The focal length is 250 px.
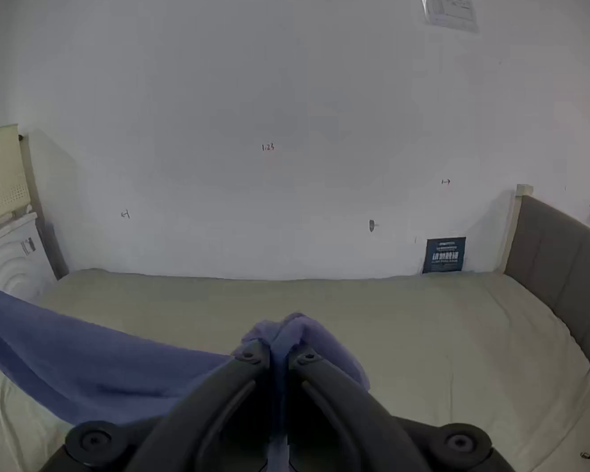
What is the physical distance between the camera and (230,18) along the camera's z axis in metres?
0.602

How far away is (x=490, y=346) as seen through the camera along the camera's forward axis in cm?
48.7

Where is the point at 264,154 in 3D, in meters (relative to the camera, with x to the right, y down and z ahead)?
(-0.098, -0.264, 0.783)

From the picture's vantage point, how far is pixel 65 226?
96.7 centimetres

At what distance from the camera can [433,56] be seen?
60.9 centimetres

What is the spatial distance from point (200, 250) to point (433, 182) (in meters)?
0.895

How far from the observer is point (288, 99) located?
2.333ft

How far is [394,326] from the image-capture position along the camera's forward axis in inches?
25.21

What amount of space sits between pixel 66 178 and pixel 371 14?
1437 millimetres

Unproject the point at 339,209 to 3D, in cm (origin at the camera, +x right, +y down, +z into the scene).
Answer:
(15.0, -9.0, 84.0)

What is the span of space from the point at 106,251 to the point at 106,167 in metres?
0.419

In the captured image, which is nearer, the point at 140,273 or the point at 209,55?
the point at 209,55

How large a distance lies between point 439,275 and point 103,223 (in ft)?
4.716

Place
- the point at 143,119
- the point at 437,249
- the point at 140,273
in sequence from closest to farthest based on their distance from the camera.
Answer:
1. the point at 143,119
2. the point at 437,249
3. the point at 140,273

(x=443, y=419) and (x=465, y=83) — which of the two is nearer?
(x=443, y=419)

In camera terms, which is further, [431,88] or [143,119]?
[143,119]

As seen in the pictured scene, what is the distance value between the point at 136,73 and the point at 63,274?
4.162ft

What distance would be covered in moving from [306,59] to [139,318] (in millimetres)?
984

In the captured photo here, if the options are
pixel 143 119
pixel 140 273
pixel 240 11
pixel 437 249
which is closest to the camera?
pixel 240 11

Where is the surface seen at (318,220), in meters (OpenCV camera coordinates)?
(0.079, -0.052, 0.860)

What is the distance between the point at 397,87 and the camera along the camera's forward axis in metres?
0.668

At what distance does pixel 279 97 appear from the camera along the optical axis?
0.708m

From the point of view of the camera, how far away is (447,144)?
28.43 inches
